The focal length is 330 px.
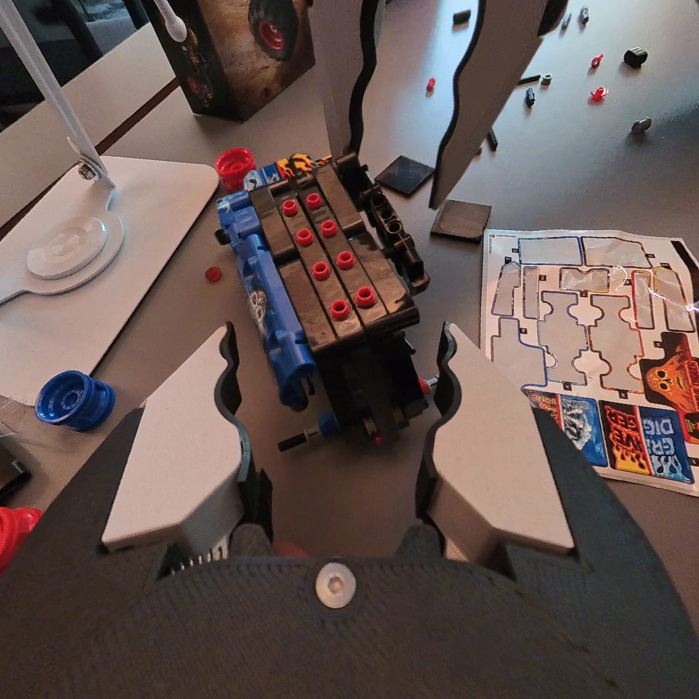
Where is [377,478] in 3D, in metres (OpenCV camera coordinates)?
(0.013, 0.062, 0.154)

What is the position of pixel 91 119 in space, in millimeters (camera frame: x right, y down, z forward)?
(-287, -254, 358)

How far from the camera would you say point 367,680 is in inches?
1.55

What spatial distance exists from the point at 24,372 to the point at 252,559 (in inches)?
9.80

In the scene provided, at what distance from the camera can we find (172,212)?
0.854 feet

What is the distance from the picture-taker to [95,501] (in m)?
0.06

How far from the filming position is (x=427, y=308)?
0.641 ft

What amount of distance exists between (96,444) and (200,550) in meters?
0.16

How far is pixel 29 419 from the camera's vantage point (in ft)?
0.62

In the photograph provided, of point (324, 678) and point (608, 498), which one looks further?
point (608, 498)

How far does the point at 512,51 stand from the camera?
11.4 centimetres

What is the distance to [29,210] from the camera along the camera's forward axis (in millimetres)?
294

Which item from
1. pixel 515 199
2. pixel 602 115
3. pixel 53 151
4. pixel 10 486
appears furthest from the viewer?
pixel 53 151

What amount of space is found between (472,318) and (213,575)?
175 millimetres

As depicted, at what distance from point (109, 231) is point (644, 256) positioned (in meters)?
0.36

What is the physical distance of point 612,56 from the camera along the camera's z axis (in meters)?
0.29

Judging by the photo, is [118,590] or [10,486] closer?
[118,590]
